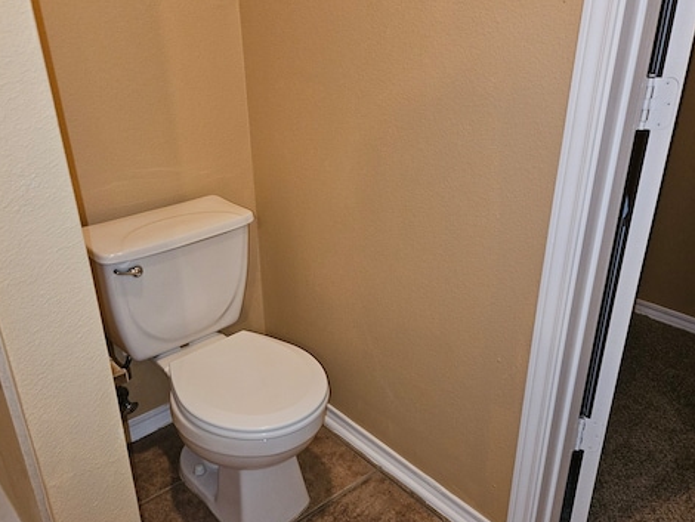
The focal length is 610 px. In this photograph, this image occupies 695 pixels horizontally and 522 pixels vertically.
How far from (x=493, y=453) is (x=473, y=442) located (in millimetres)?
58

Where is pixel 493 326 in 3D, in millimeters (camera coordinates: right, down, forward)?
(328, 148, 1386)

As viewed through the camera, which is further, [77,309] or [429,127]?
[429,127]

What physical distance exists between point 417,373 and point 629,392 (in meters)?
1.00

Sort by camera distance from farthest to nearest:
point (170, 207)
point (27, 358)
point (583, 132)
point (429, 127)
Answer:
point (170, 207)
point (429, 127)
point (583, 132)
point (27, 358)

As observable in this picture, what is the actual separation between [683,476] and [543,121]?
49.2 inches

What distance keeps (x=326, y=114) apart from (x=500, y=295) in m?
0.67

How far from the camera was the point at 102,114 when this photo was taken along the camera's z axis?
1.60 meters

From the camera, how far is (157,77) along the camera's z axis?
1672 millimetres

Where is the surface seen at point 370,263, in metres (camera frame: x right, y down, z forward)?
(0.06, 0.01, 1.66)

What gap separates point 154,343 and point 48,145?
1.12 meters

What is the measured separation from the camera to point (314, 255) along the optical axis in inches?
72.7

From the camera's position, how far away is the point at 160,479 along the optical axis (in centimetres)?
179

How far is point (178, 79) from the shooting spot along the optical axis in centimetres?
171

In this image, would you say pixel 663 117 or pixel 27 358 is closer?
pixel 27 358

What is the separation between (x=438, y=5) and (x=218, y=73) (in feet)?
2.52

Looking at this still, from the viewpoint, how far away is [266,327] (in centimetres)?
219

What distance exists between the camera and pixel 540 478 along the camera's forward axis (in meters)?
1.40

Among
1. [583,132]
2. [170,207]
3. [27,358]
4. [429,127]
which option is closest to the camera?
[27,358]

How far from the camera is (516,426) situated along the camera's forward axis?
4.61 ft

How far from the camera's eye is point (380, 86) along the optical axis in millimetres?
1466

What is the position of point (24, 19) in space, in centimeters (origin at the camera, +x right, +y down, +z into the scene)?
(-31, -23, 58)

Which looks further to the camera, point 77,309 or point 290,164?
point 290,164
